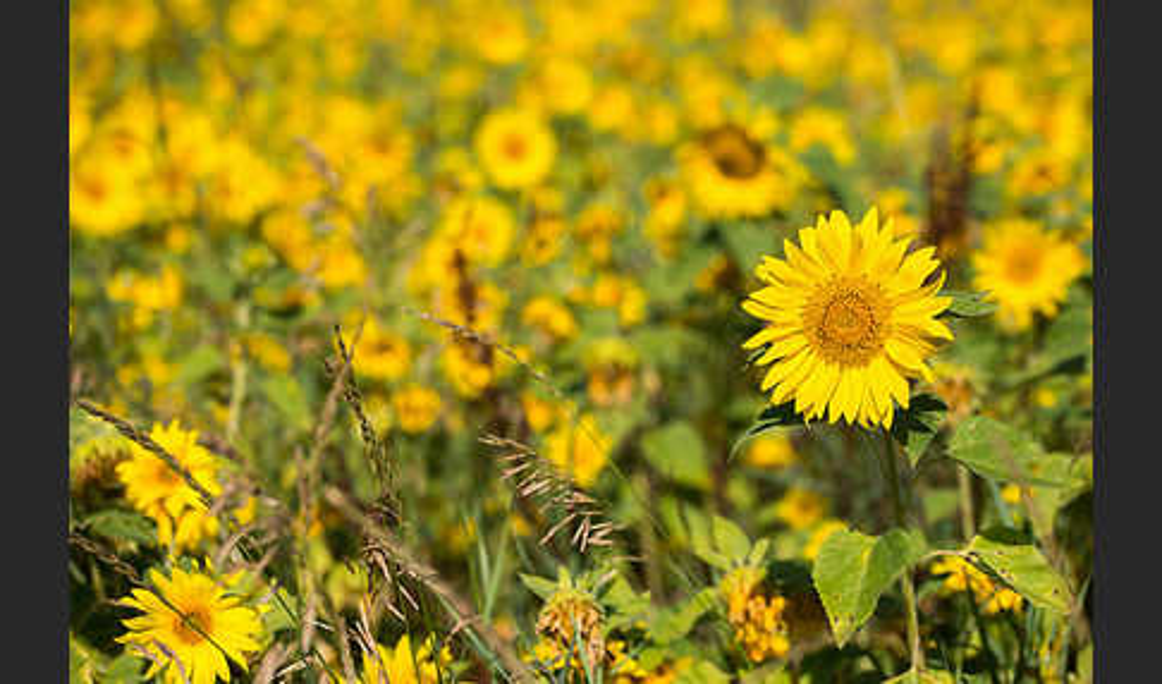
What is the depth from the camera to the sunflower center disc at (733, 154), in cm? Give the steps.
Edges: (703, 148), (765, 148)
Real span parallel to the image plane ~ 6.7 cm
Apparent span = 765 - 703 = 62 px
Focal length ~ 3380 px
Distance = focal length * real span / apparent span = 3380 * 6.7 / 62 = 365.3 cm
